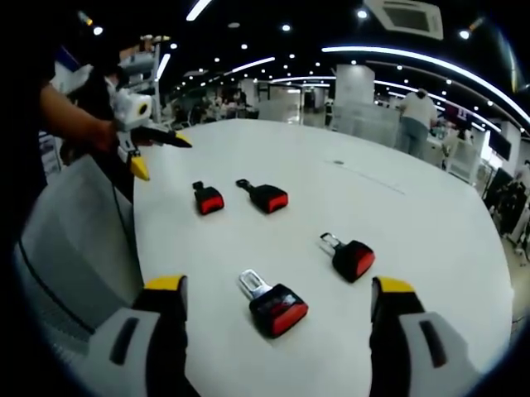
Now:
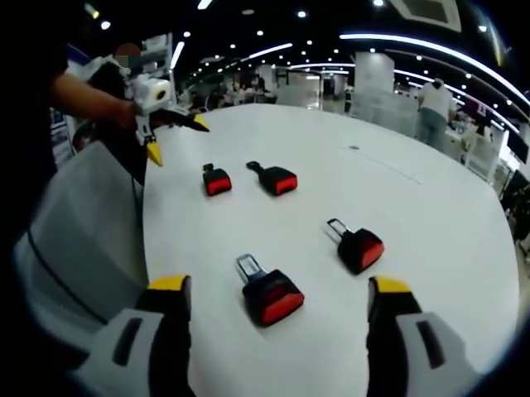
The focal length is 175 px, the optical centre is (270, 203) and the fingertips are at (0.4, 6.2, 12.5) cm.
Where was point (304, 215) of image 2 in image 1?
[297, 231]
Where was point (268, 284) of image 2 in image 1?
[273, 298]
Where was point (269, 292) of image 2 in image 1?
[275, 305]
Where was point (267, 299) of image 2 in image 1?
[274, 312]
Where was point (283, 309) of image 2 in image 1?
[290, 320]
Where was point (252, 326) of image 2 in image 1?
[261, 338]
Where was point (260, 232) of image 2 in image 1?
[257, 249]
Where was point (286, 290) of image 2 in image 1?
[291, 302]
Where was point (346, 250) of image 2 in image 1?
[340, 261]
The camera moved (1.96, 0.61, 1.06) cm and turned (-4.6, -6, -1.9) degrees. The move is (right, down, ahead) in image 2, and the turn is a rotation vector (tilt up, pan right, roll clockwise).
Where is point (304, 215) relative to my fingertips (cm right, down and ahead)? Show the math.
In image 1: (297, 231)
Lens distortion: small
Corrected for the turn = (297, 231) rotated by (4.6, 6, 1.9) degrees = (315, 218)
Shift in x = 315 - 304 = 11 px
Pixels from centre = 315 - 270 = 45 px
Depth = (focal length × move right - pixels from centre × move ahead) / shift = (175 × 1.96 - 45 × 1.06) / 11 = (343 - 47.7) / 11 = 295.3 / 11 = 26.8 cm
Right of the camera = (x - centre x) × depth / focal length = (304 - 270) × 26.8 / 175 = 5.2 cm
Down from the camera = (y - centre y) × depth / focal length = (215 - 203) × 26.8 / 175 = 1.8 cm
Offset = (right, down, depth) - fingertips = (5.2, 1.8, 26.8) - (0.4, 6.2, 12.5) = (4.8, -4.4, 14.3) cm
Between the fingers? no
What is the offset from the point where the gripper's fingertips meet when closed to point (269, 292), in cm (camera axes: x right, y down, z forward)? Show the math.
In image 1: (275, 305)
Lens distortion: large, but it mostly cancels out here
Corrected for the turn = (275, 305) rotated by (4.6, 6, 1.9) degrees = (290, 288)
Shift in x = 290 - 269 = 21 px
Pixels from centre = 290 - 270 = 20 px
Depth = (focal length × move right - pixels from centre × move ahead) / shift = (175 × 1.96 - 20 × 1.06) / 21 = (343 - 21.2) / 21 = 321.8 / 21 = 15.3 cm
Right of the camera ≈ -0.1 cm
Down from the camera ≈ 8.6 cm
Offset = (right, down, depth) - fingertips = (-0.1, 8.6, 15.3) - (0.4, 6.2, 12.5) = (-0.5, 2.4, 2.8) cm
Between the fingers? no
